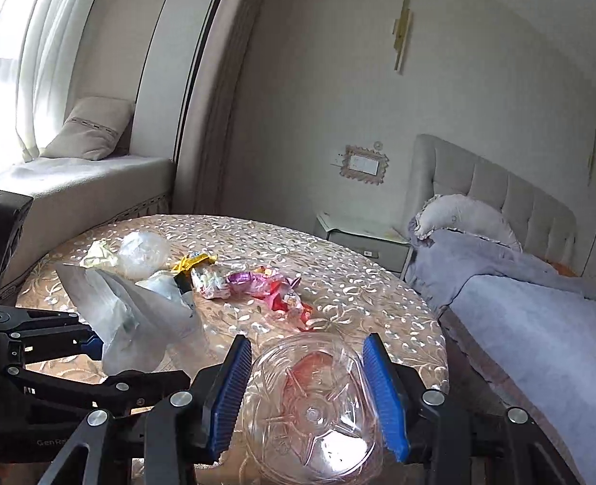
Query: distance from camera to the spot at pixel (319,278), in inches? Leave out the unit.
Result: 22.5
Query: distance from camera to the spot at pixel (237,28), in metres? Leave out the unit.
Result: 1.015
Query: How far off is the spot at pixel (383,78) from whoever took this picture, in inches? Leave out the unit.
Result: 59.1
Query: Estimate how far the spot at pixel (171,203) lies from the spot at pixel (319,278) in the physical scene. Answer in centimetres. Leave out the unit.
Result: 86.1
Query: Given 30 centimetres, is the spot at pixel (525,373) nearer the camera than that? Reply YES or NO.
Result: NO
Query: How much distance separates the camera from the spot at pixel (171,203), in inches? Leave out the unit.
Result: 45.8
